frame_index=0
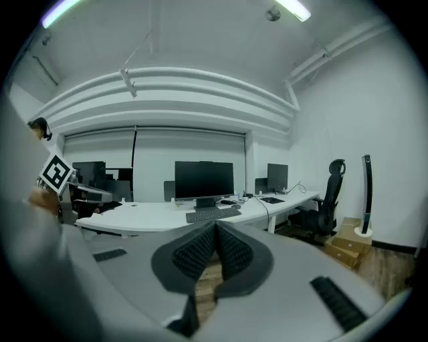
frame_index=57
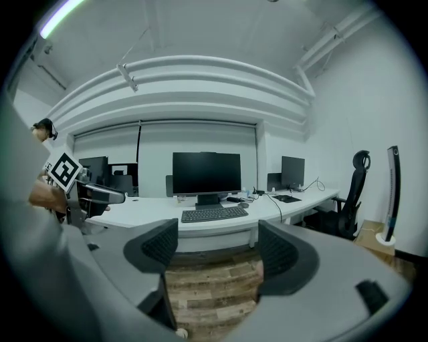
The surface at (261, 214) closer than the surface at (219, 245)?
yes
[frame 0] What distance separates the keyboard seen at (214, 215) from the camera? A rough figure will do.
around 0.7 meters
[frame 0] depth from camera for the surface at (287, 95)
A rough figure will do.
around 1.6 meters
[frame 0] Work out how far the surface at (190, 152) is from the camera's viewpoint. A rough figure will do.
around 1.5 meters
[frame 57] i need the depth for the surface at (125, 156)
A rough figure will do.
around 1.2 meters
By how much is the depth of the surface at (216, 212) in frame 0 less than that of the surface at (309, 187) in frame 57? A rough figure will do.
0.5 meters
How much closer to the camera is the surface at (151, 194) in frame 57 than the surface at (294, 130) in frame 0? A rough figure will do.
0.5 meters
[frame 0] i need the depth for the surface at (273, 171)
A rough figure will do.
around 1.4 meters
